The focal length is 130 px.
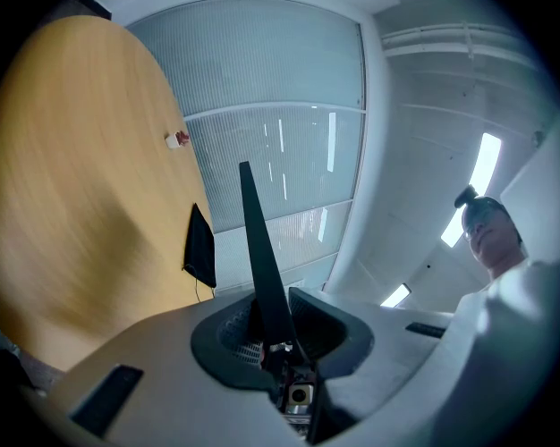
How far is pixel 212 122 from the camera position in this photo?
2.804ft

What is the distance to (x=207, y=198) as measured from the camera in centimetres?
119.2

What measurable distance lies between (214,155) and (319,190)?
1178mm

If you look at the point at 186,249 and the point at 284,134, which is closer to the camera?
the point at 186,249

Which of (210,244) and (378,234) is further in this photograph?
(378,234)

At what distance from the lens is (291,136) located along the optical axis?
3.639 ft

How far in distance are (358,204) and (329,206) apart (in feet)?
1.82

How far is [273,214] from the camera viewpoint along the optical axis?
153.0 cm

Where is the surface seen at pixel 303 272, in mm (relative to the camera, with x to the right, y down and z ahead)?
(453, 936, 2486)

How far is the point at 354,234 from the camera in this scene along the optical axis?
2325mm

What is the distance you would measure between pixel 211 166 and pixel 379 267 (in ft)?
11.86

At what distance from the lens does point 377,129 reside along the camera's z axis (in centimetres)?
126.8

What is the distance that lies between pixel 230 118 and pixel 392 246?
10.767 ft

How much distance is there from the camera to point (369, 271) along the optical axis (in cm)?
290.4

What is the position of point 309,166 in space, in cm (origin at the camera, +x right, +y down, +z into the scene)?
(31.5, -59.8, 134.1)

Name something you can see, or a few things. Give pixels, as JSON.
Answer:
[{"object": "tabletop", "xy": [75, 199]}]

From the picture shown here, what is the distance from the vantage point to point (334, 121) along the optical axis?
111.9 cm

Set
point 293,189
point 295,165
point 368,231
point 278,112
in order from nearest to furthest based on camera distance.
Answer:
1. point 278,112
2. point 295,165
3. point 293,189
4. point 368,231
